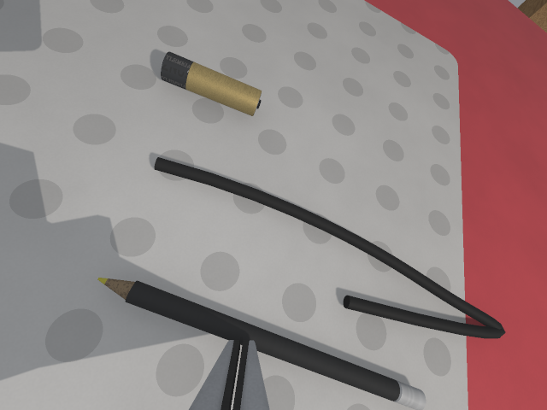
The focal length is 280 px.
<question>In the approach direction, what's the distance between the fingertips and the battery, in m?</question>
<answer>Close to 0.063 metres.</answer>
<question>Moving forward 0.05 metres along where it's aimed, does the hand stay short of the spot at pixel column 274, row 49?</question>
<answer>Yes.</answer>
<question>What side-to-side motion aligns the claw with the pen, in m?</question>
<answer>0.009 metres to the right, more or less.</answer>
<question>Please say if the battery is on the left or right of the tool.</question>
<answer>From what I can see, left.</answer>
